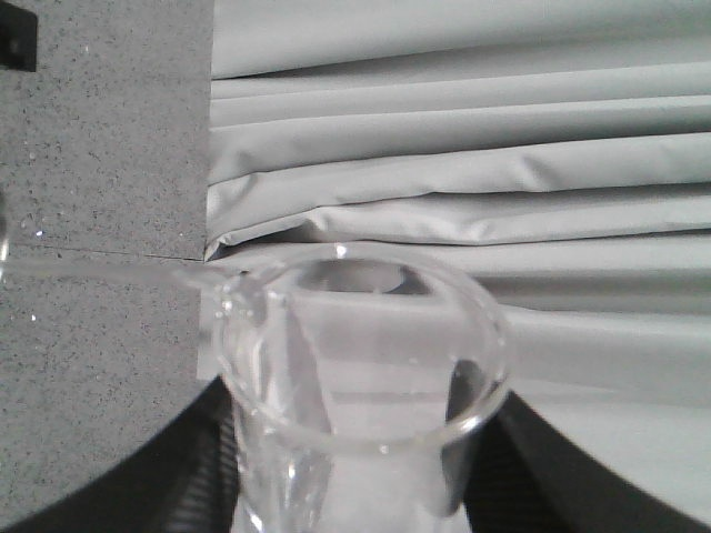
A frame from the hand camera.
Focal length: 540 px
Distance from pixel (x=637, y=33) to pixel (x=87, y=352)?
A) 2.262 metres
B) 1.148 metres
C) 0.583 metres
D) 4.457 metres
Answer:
C) 0.583 metres
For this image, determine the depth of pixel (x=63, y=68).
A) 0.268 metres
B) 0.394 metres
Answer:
B) 0.394 metres
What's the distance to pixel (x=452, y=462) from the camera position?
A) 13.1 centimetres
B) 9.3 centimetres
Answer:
B) 9.3 centimetres
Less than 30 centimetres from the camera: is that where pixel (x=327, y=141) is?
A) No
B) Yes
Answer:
A) No
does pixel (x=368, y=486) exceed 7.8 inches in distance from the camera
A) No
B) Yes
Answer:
A) No
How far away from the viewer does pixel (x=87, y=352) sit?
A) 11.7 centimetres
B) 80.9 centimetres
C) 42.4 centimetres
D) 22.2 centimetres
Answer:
C) 42.4 centimetres
